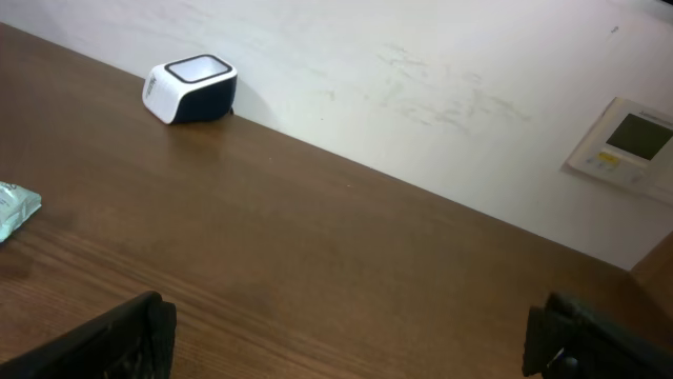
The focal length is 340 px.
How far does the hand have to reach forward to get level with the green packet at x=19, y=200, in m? 0.165 m.
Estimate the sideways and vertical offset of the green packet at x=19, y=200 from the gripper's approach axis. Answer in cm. 24.9 cm left and 4.8 cm down.
